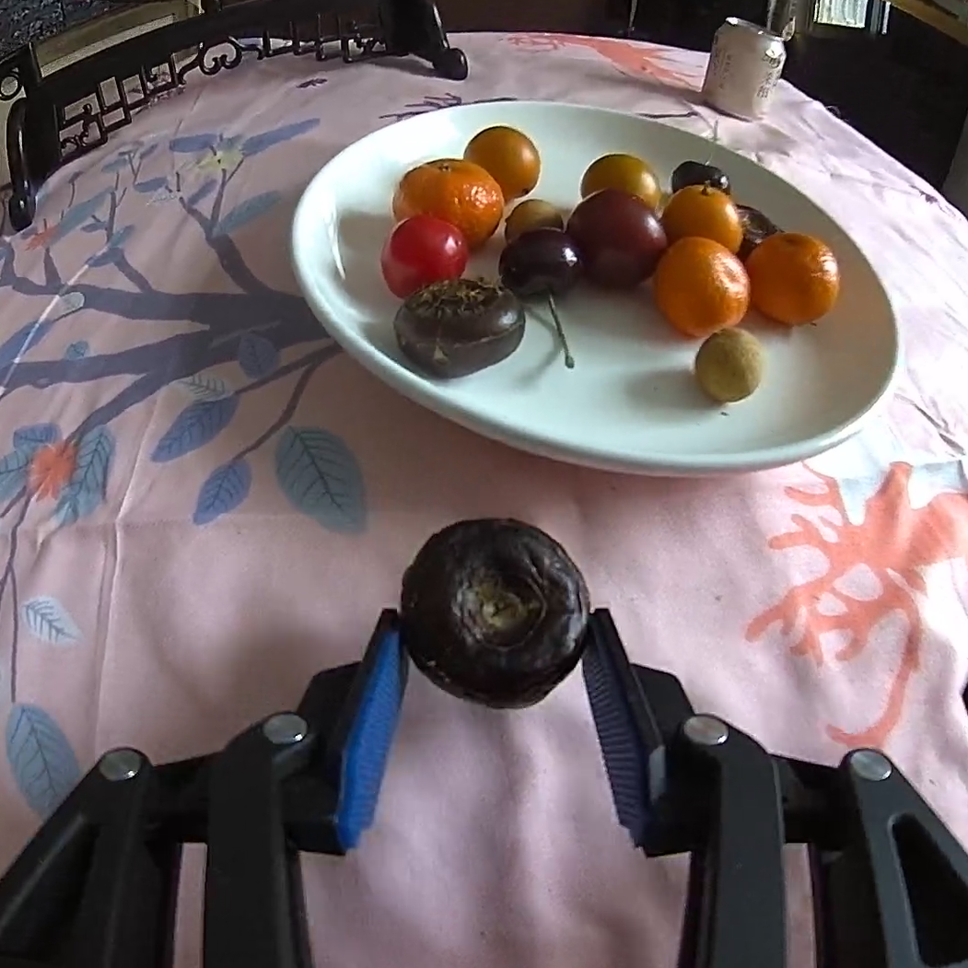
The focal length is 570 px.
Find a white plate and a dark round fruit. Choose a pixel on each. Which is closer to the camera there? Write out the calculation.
White plate: at (628, 407), depth ≈ 18.3 cm
Dark round fruit: at (495, 602), depth ≈ 11.3 cm
Compare the depths: 11.3 < 18.3
Closer: dark round fruit
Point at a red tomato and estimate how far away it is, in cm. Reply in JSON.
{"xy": [424, 249], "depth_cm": 18.4}
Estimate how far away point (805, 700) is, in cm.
13.7
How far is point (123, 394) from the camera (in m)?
0.18
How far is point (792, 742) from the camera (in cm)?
13.0
